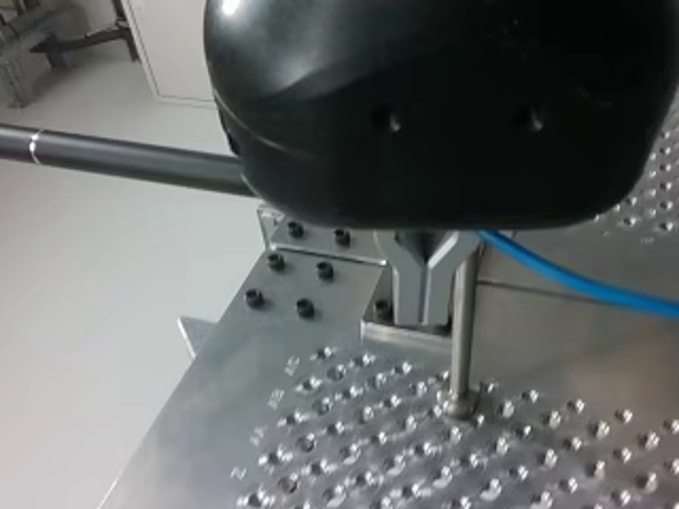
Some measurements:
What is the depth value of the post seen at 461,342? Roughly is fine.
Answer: Approximately 262 millimetres.
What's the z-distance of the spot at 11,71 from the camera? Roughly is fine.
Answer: Approximately 1957 millimetres.
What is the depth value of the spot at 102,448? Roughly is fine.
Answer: Approximately 1139 millimetres.
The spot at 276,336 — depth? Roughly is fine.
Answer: Approximately 332 millimetres.
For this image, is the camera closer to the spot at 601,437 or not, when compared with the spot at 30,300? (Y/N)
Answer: Y.
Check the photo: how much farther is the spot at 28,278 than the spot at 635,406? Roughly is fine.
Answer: Approximately 1180 millimetres.
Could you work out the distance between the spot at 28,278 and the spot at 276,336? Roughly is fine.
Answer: Approximately 1304 millimetres.
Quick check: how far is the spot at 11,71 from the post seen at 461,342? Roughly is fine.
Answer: Approximately 2054 millimetres.
